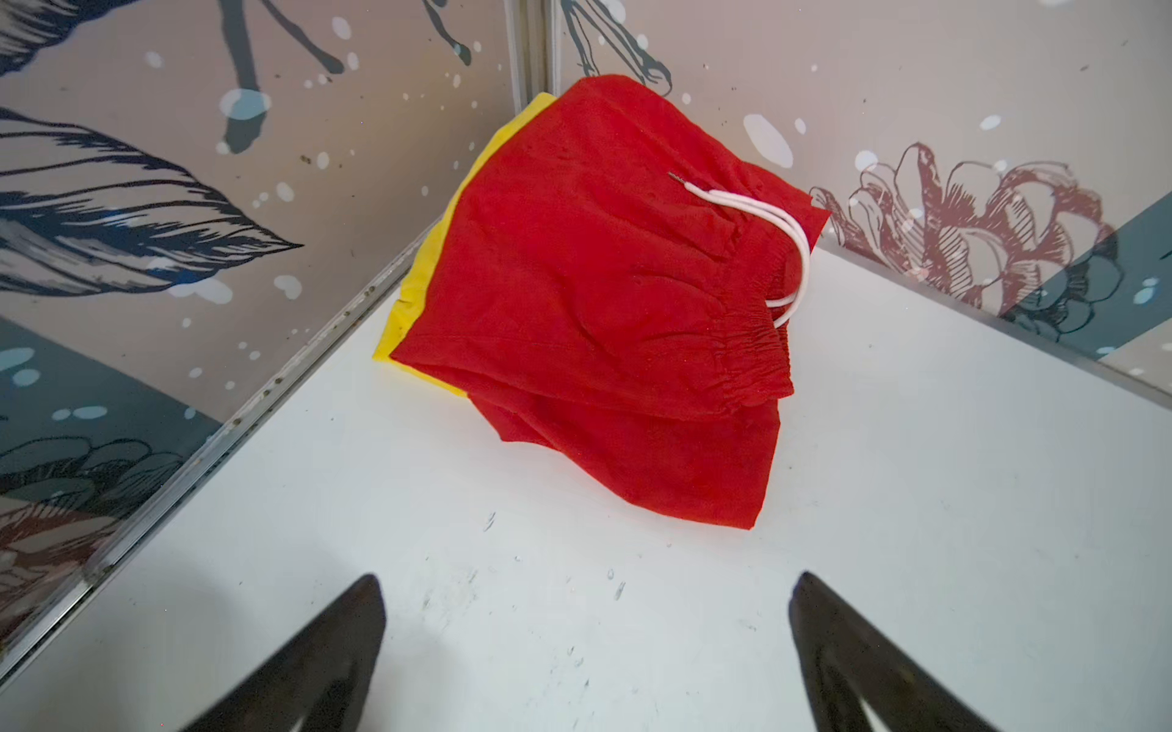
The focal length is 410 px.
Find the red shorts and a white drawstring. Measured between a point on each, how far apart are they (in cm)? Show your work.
Red shorts: pixel (588, 288), depth ≈ 29.3 cm
White drawstring: pixel (738, 202), depth ≈ 30.8 cm
Gap in the image plane ≈ 12.9 cm
Depth gap = 30.8 − 29.3 = 1.5 cm
Total distance = √(gap in the image plane² + depth gap²) = √(12.9² + 1.5²) = 13.0 cm
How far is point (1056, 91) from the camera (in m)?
0.297
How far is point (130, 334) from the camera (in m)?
0.272
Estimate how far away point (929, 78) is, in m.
0.327
